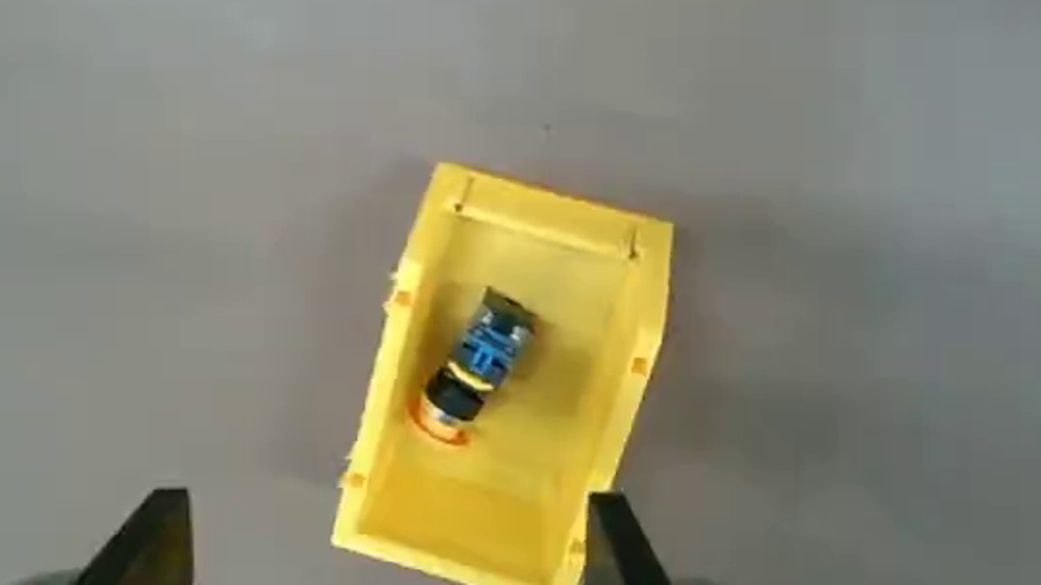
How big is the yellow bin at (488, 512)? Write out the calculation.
True size: about 18.5 cm
Opposite edges: (444, 575), (562, 196)
Size in pixels = sqrt((562 - 444)^2 + (575 - 196)^2) = 397 px
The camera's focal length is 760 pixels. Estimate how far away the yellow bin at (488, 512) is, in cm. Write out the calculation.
Distance = focal length * true size / size in pixels = 760 * 18.5 / 397 = 35.4 cm
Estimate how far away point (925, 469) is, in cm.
38.2
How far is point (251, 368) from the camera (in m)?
0.414
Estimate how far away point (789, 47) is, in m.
0.349
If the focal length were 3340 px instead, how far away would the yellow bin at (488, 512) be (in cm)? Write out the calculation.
Distance = focal length * true size / size in pixels = 3340 * 18.5 / 397 = 155.6 cm
